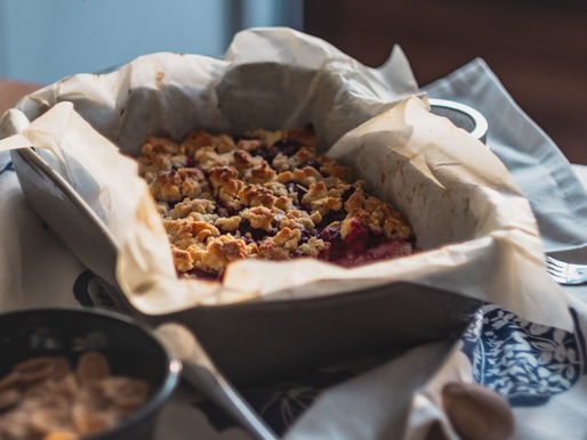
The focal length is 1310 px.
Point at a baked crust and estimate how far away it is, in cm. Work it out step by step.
Pixel: (265, 203)
Endpoints: (142, 176), (411, 230)
Apparent span = √((411 - 142)² + (230 - 176)²) = 274 px
True span ≈ 19.6 cm
Depth = focal length × true span / apparent span = 1310 × 19.6 / 274 = 93.7 cm
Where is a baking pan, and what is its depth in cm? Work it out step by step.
Pixel: (258, 323)
Endpoints: (25, 196), (453, 336)
Apparent span = √((453 - 25)² + (336 - 196)²) = 450 px
True span ≈ 25.9 cm
Depth = focal length × true span / apparent span = 1310 × 25.9 / 450 = 75.4 cm
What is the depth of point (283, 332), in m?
0.734
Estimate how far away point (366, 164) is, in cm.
95.7
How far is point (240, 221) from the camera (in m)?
0.911
